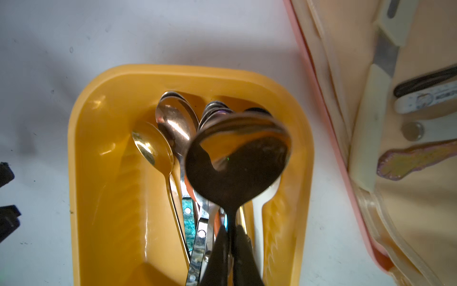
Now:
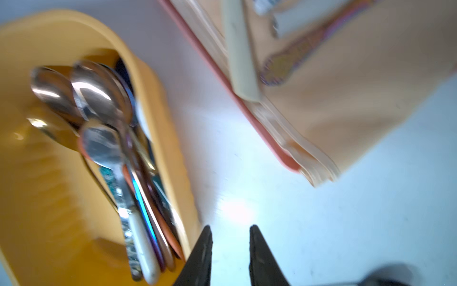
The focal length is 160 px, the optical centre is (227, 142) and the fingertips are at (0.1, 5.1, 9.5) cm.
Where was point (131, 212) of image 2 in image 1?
[208, 259]
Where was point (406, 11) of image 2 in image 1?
out of view
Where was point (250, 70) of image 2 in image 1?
[375, 162]
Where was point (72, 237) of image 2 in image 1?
[129, 256]
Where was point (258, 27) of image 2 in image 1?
[391, 122]
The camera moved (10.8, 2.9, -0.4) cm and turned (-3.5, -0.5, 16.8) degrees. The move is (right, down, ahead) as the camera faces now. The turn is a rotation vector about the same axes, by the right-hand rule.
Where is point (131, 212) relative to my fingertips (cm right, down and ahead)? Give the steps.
Match in image 1: (208, 259)
Lens distortion: small
Corrected for the turn = (208, 259) rotated by (3.5, 0.5, -16.8) degrees = (242, 245)
Shift in x = 242 - 131 = 111 px
Pixels from centre = 242 - 227 = 15 px
Depth = (focal length * move right - pixels from centre * move ahead) / shift = (160 * 10.8 - 15 * (-0.4)) / 111 = (1728 - (-6)) / 111 = 1734 / 111 = 15.6 cm
Right of the camera: about -9.3 cm
Down from the camera: about 6.4 cm
From the fingertips = (right, down, depth) - fingertips = (-9.3, 6.4, 15.6) - (0.1, 5.1, 9.5) = (-9.4, 1.3, 6.1) cm
Would the fingertips close on that exact spot? no
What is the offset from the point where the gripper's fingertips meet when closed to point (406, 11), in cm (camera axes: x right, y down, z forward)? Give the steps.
Match in image 1: out of view, so can't triangulate
Depth by eye: about 13.2 cm
Right of the camera: about 14.8 cm
Down from the camera: about -10.0 cm
From the fingertips = (right, down, depth) - fingertips = (14.8, -10.0, 13.2) - (0.1, 5.1, 9.5) = (14.7, -15.1, 3.7) cm
Would the fingertips close on that exact spot? no
